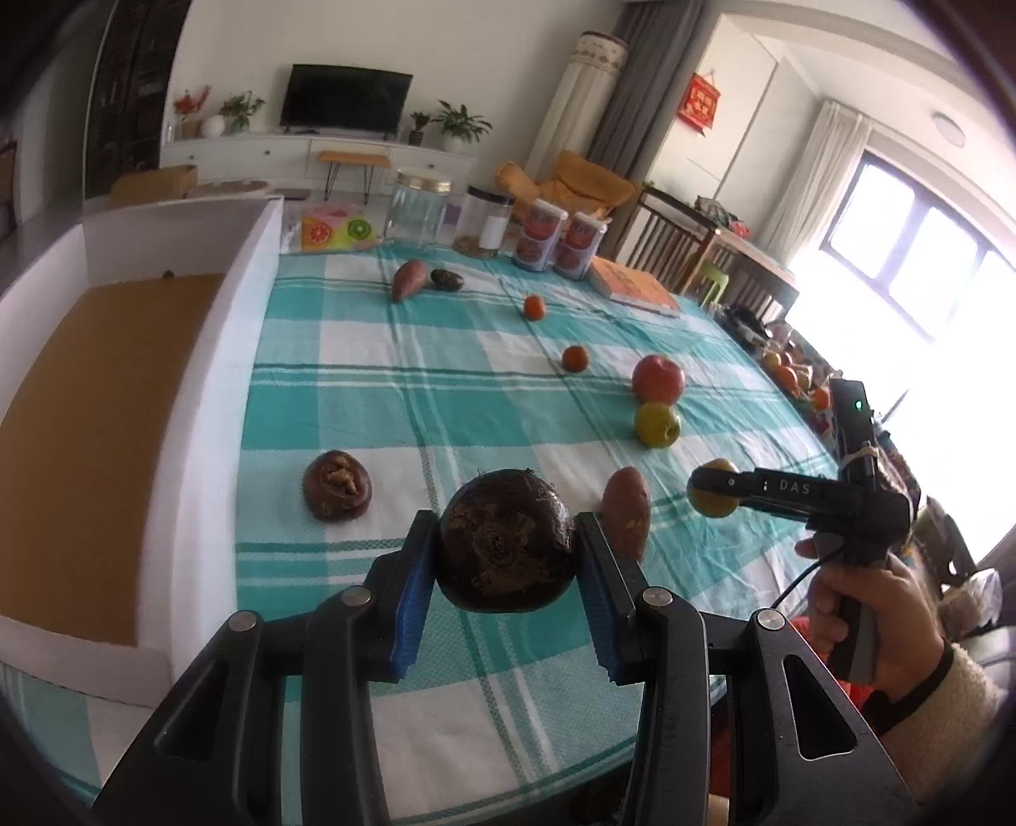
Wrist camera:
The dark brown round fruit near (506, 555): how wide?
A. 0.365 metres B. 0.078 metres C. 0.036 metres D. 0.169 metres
C
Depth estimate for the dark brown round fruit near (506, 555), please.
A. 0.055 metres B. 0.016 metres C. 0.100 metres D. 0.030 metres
C
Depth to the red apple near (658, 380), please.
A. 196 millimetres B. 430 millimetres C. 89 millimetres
B
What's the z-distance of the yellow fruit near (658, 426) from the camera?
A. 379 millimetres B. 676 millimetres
A
